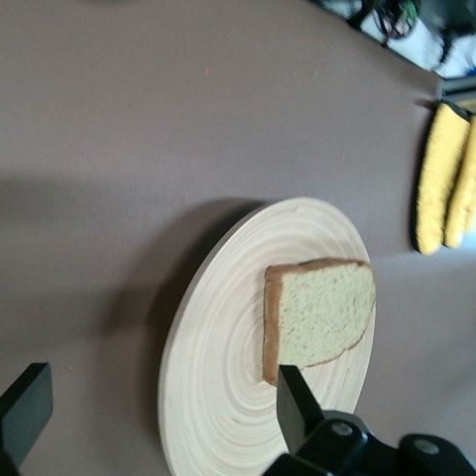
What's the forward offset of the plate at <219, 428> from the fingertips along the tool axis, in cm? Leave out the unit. 17
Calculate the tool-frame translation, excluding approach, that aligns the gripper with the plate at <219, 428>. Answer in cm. right: 4, then down: 12
